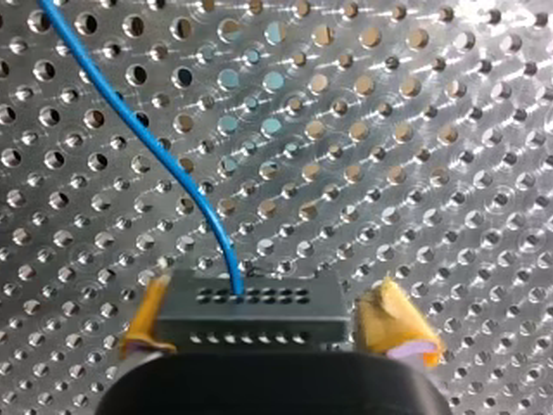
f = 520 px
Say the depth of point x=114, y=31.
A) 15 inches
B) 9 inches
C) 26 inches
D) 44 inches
B
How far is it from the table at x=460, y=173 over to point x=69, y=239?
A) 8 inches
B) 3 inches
A
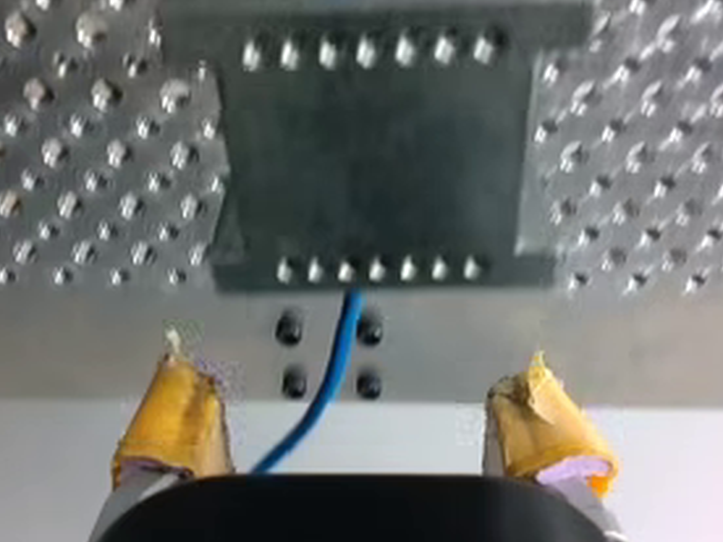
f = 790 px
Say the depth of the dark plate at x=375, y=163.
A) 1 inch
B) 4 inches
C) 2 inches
B
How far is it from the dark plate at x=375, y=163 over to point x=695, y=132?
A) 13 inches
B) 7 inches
B
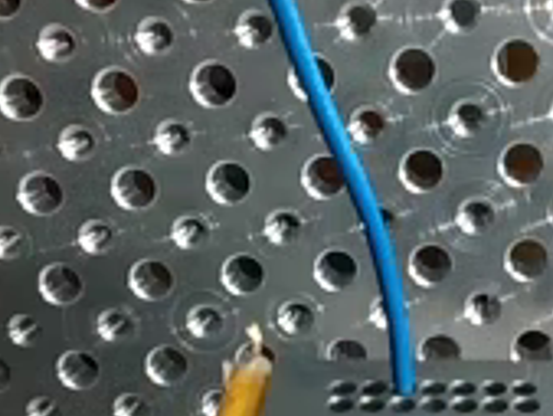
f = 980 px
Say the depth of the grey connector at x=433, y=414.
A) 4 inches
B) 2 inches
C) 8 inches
A
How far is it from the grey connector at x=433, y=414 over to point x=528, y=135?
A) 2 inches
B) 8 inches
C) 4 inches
C
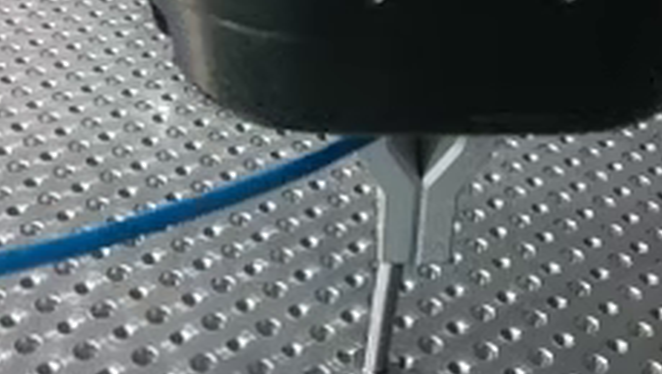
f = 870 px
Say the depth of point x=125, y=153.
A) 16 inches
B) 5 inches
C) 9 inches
A
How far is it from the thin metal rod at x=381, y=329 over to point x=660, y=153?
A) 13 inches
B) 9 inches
B
